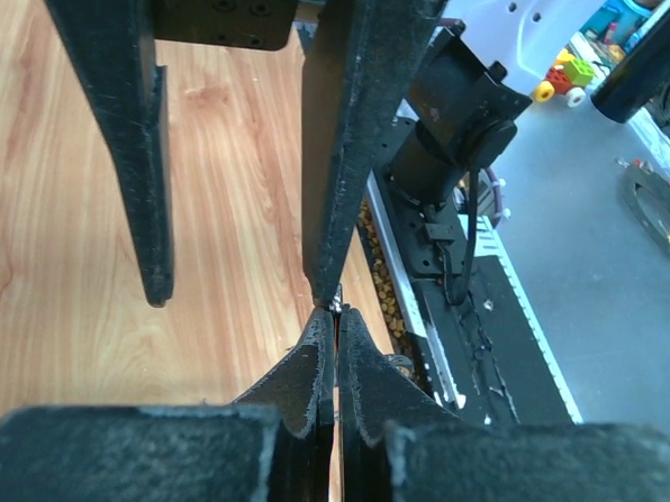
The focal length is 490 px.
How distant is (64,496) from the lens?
0.031 metres

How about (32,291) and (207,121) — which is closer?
(32,291)

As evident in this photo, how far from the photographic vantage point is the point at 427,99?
37.2cm

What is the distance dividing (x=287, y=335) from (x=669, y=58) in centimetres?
66.5

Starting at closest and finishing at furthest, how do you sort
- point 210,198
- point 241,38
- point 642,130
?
point 241,38 → point 210,198 → point 642,130

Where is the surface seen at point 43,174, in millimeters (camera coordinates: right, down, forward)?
(-206, -54, 345)

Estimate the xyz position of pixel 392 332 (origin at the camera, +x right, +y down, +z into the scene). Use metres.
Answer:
(0.047, 0.067, 0.394)

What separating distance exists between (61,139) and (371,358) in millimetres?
358

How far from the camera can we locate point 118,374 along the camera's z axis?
0.937 ft

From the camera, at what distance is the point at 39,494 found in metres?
0.031

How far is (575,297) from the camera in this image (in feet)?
1.529

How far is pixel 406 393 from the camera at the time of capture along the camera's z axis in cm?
8.3

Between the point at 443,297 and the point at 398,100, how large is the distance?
1.056ft

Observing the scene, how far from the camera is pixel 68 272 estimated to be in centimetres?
31.1

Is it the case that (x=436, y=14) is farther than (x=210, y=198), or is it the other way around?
(x=210, y=198)

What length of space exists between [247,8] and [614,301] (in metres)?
0.478

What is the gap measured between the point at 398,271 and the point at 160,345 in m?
0.199

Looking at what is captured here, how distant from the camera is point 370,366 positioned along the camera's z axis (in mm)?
96

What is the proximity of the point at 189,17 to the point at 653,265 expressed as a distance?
0.581 m

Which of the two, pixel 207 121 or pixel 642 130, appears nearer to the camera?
pixel 207 121

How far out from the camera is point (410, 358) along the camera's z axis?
378 mm

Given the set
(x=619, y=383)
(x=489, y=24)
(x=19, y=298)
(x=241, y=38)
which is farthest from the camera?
(x=619, y=383)

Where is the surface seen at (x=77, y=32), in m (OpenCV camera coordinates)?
(-0.045, -0.038, 0.086)
